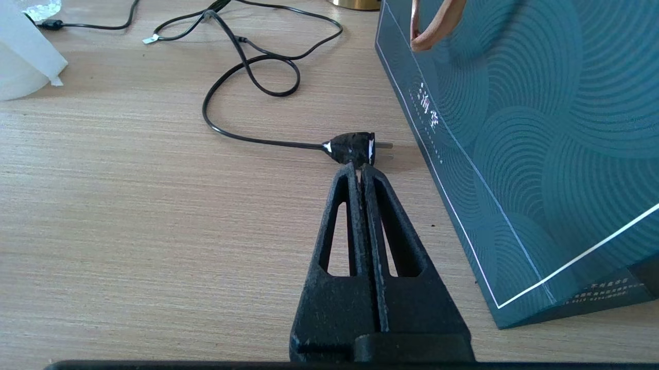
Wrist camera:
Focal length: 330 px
Let me know whether point <564, 177> is farther from the camera than 300 mm. Answer yes or no.
Answer: No
What distance is point <192, 348> from the camera at (mm)? Just the number.
Answer: 200
Please report how much more distance separates the camera from point <313, 29> than from the dark teal gift bag at pixel <530, 129>. Give it in mm. Just the number.
Answer: 242
i need the depth for point <55, 125>
Give it in mm. Just the number.
Answer: 308
Is point <211, 191> or point <154, 326> the nearer one?
Answer: point <154, 326>
Estimate how far from the lens point <115, 311> is. Give it in mm. Just the number.
Answer: 212
